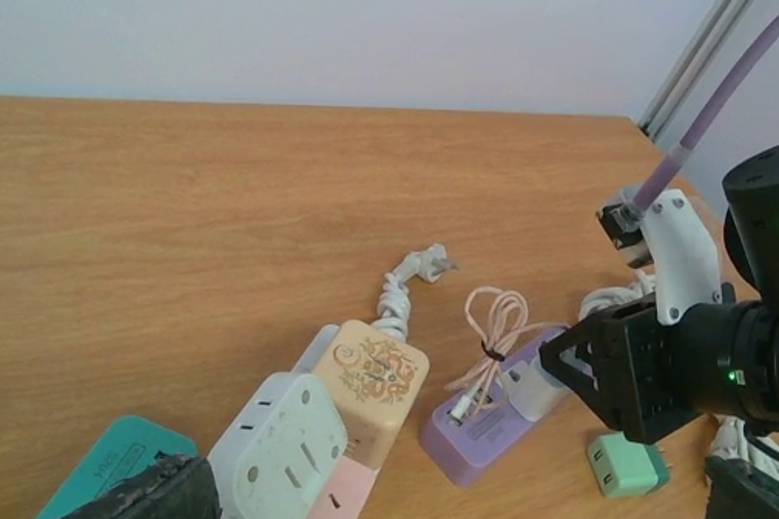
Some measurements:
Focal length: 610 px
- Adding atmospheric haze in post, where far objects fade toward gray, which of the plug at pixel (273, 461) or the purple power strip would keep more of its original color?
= the plug
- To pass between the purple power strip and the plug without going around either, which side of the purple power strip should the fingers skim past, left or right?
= left
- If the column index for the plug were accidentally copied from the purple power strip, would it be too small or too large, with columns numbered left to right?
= too large
